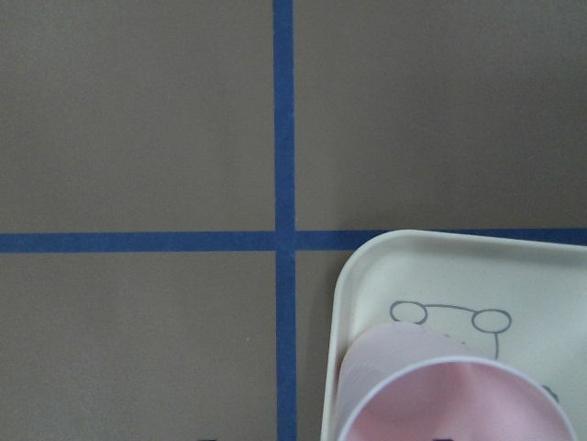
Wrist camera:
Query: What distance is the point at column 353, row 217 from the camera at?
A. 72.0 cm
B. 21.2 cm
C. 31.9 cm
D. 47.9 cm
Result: B.
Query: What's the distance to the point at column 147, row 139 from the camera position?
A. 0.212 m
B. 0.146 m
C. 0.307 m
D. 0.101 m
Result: A.
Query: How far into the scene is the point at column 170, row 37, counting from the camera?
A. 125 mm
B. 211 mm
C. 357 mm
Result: B.
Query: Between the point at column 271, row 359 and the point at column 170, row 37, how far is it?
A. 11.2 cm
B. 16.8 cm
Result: B.
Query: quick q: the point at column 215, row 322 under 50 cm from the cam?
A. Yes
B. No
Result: A.
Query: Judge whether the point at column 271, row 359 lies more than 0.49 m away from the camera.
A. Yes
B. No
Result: B.
